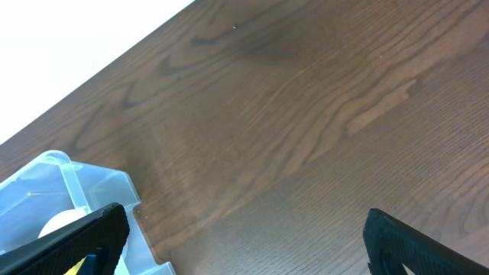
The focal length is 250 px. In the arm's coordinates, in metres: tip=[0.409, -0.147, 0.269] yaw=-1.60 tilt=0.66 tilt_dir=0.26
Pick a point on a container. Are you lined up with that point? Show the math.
Container: pixel (56, 186)
Spot straight below the gripper: (283, 197)
Offset right in the picture ≈ -0.326 m
Offset up in the picture ≈ 0.014 m
Picture right, in the arm's axes = (cos(yaw), sin(yaw)) = (cos(-1.60), sin(-1.60)) = (-0.029, -1.000)
Picture up, in the arm's axes = (-sin(yaw), cos(yaw)) = (1.000, -0.029)
Move = offset right × picture right + offset up × picture up = -0.326 × (-0.029, -1.000) + 0.014 × (1.000, -0.029) = (0.023, 0.326) m
Target = tip + move = (0.409, -0.147) + (0.023, 0.326) = (0.432, 0.179) m
Distance to move = √(0.023² + 0.326²) = 0.327 m
Lined up (within 0.02 m)? 0.327 ≥ 0.02, so no
